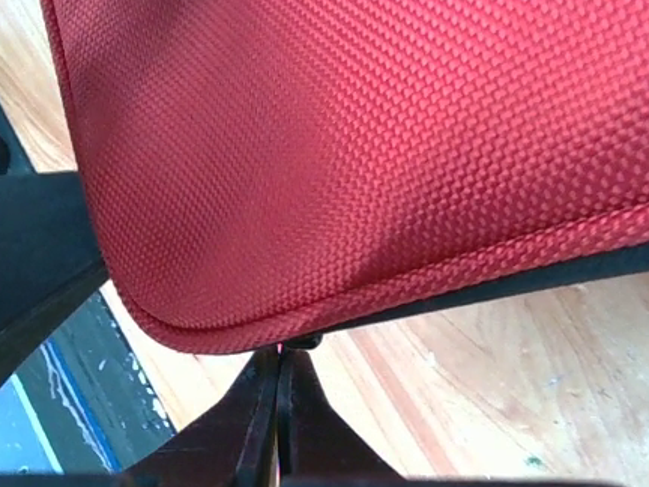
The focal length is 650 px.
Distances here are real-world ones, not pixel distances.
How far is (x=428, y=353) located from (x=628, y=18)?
145mm

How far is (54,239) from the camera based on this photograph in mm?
154

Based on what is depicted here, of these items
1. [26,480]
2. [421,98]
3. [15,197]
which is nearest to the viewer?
[26,480]

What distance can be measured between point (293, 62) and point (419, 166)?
31 millimetres

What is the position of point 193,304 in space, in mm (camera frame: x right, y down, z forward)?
(-26, 12, 129)

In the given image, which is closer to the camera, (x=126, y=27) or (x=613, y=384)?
(x=126, y=27)

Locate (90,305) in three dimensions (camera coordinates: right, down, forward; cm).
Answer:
(-12.7, 3.4, 34.6)

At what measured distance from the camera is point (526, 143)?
92 millimetres

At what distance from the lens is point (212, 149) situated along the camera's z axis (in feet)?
0.412

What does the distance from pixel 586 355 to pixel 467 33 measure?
11.8cm

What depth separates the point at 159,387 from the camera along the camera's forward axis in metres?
0.316

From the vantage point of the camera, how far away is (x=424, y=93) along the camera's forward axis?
10.0cm

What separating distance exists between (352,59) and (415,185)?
24mm

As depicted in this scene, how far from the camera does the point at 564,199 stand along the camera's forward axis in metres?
0.091

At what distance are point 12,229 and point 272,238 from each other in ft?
0.252

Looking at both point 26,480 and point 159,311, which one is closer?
point 26,480

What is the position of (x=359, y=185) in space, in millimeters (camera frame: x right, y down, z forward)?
(6, -9, 107)

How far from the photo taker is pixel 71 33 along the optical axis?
0.470 feet

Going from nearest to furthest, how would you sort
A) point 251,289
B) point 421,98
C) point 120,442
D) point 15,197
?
point 421,98
point 251,289
point 15,197
point 120,442

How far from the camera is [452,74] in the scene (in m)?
0.097

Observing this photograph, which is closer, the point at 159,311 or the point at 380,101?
the point at 380,101

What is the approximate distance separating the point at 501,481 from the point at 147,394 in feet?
1.027

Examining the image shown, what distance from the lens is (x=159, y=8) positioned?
0.427ft
